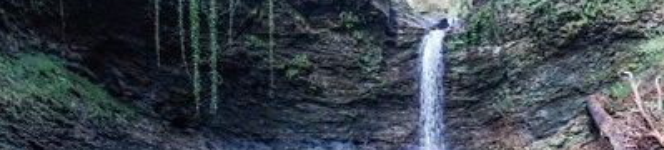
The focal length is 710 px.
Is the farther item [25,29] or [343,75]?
[343,75]

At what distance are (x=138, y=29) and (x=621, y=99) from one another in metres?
12.8

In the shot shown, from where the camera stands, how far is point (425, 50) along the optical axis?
22841 millimetres

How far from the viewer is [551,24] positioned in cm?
2033

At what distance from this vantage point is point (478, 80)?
21410mm

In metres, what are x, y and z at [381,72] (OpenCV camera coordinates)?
(1.60, -0.08, 22.49)

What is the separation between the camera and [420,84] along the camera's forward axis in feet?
73.3

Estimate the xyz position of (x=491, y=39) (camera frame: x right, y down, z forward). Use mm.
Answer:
(4998, -1119, 21776)

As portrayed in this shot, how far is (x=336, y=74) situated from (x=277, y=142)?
2.81 m

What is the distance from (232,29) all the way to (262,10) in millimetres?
1020

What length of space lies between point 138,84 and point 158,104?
2.57ft

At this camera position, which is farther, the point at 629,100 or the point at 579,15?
the point at 579,15

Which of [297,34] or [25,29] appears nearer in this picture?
[25,29]

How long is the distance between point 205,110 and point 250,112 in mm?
1332

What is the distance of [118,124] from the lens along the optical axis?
18.1m

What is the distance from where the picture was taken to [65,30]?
1867 cm

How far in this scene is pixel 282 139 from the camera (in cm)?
2161

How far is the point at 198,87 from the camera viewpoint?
19.6 m

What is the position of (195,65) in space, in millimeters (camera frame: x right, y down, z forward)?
(-3595, -245, 19034)

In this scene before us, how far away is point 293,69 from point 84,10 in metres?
6.18

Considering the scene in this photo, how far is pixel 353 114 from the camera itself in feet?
72.4
